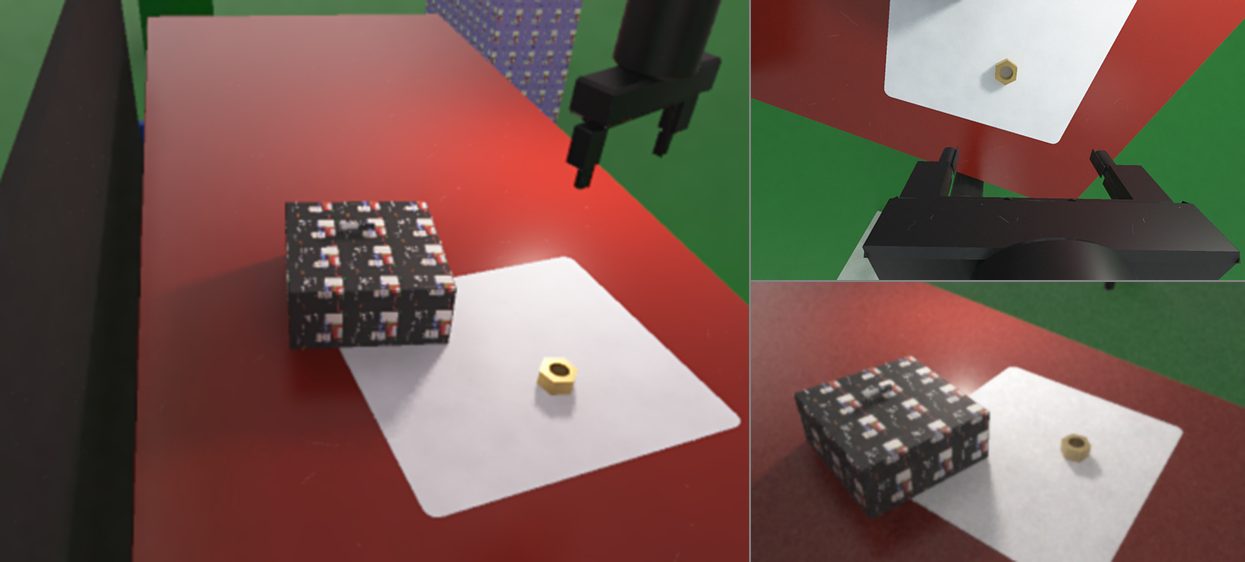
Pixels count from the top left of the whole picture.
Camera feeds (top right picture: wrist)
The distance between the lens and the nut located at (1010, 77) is 397 mm.
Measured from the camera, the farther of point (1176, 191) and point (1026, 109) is point (1176, 191).
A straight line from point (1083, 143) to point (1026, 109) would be 157 mm long.
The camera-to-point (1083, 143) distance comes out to 488 mm.
